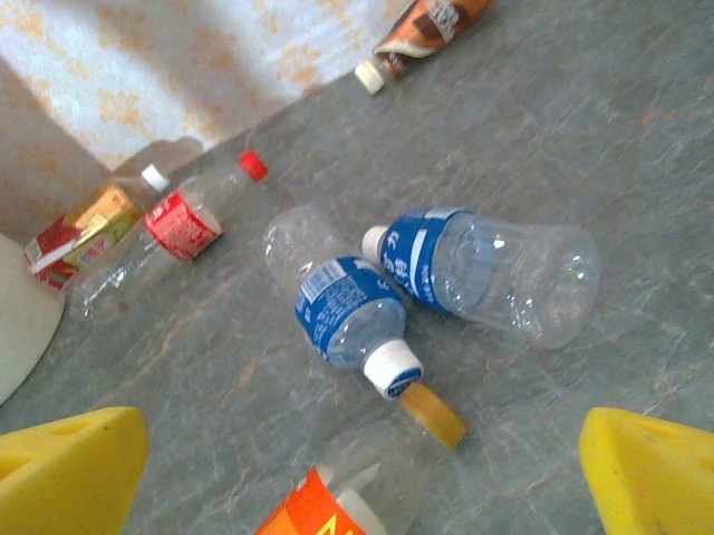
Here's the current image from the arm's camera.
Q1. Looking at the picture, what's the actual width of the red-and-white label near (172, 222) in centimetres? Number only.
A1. 5.9

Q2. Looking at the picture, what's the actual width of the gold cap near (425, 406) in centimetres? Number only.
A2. 1.7

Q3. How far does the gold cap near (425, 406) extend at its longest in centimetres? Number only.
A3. 4.0

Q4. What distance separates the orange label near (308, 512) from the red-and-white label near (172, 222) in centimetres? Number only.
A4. 30.5

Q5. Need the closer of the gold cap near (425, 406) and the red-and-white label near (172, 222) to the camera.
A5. gold cap

